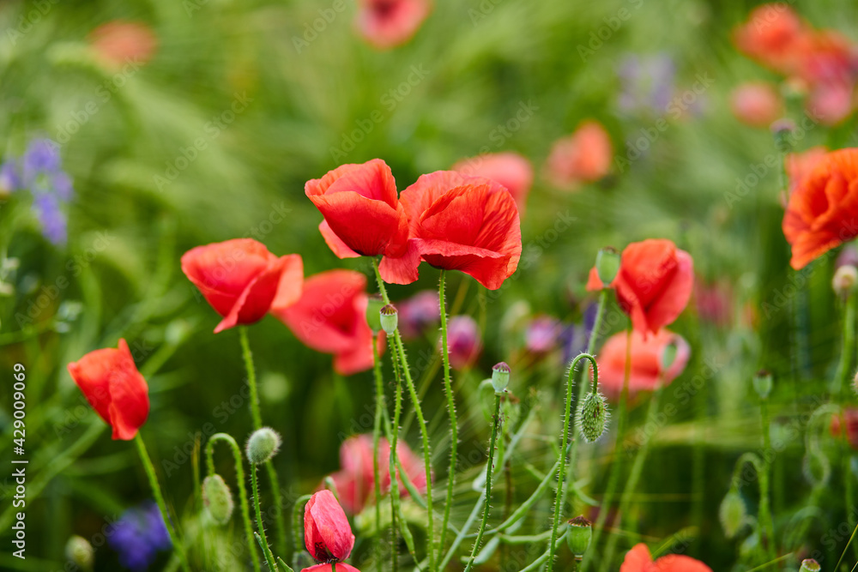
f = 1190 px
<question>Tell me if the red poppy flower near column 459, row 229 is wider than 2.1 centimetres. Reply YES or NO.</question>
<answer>YES</answer>
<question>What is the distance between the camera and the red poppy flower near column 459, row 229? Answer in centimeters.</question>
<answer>53.9 centimetres.</answer>
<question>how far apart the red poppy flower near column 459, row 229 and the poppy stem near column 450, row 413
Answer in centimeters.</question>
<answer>Estimated: 8.4 centimetres.</answer>
